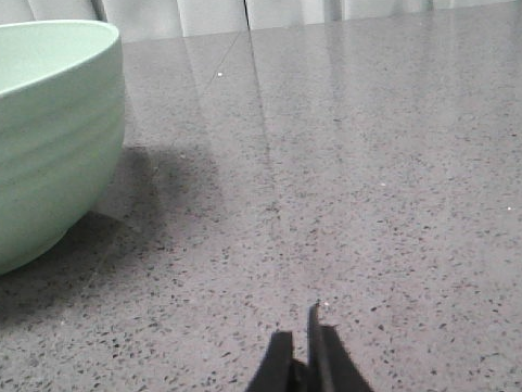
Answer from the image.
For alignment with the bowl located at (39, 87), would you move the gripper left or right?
left
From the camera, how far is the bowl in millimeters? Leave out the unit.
207
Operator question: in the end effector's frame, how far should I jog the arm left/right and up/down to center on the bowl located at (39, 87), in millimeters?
left by 102 and up by 47
